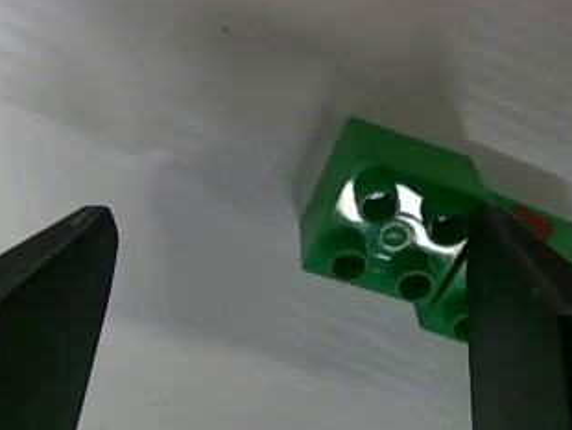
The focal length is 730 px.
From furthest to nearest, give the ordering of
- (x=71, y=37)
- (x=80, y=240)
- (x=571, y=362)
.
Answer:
(x=71, y=37) > (x=80, y=240) > (x=571, y=362)

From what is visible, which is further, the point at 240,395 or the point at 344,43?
the point at 240,395

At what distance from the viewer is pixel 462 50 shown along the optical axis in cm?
15.4

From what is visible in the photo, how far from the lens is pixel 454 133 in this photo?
0.17m

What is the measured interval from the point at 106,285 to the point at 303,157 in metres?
0.05

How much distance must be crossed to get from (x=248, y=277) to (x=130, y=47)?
66 millimetres

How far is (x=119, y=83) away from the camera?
6.19 inches

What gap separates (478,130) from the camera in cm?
16.5

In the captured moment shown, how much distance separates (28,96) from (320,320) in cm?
9.2

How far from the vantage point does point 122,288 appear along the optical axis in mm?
188

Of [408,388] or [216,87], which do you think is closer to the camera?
[216,87]

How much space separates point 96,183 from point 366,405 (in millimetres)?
100

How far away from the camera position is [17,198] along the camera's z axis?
17.3cm

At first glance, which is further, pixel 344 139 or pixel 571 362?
pixel 344 139

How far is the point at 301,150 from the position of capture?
0.17m

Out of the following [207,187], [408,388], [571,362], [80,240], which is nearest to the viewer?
[571,362]

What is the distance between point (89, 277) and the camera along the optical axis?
0.14 metres

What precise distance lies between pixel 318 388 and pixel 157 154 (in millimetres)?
84

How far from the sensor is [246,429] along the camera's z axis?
217mm

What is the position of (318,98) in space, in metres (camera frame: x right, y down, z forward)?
(0.007, -0.026, 0.160)

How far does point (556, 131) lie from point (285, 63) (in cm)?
6.5

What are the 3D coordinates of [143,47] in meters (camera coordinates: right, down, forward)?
(-0.031, -0.036, 0.153)

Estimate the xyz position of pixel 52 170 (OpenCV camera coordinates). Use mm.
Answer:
(-54, -10, 169)
